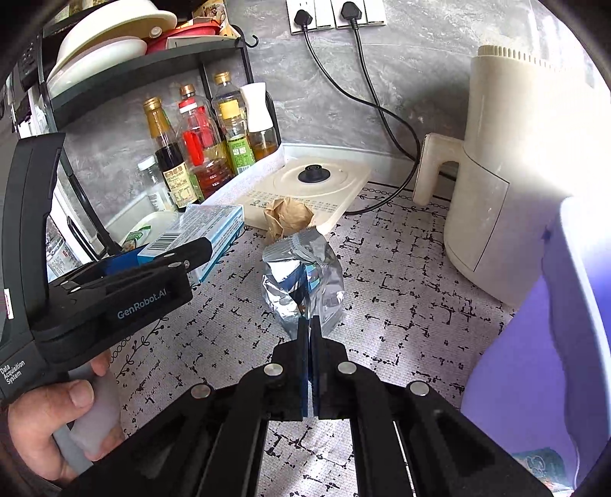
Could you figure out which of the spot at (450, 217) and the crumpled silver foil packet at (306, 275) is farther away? The spot at (450, 217).
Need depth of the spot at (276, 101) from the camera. 41.7 centimeters.
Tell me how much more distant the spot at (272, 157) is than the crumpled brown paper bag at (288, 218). 18.4 centimeters.
